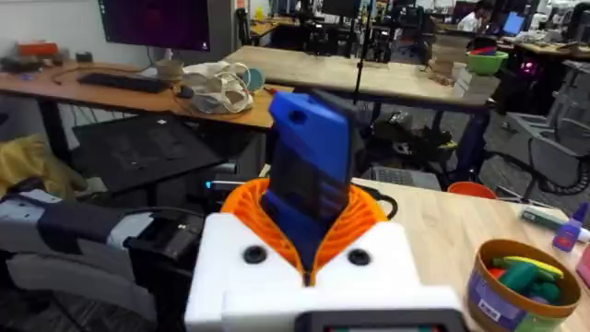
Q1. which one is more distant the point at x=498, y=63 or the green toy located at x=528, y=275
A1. point at x=498, y=63

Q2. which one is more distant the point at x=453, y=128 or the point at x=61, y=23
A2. point at x=453, y=128

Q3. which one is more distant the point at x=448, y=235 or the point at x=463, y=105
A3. point at x=463, y=105

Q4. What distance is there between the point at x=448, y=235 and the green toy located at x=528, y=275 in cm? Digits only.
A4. 23

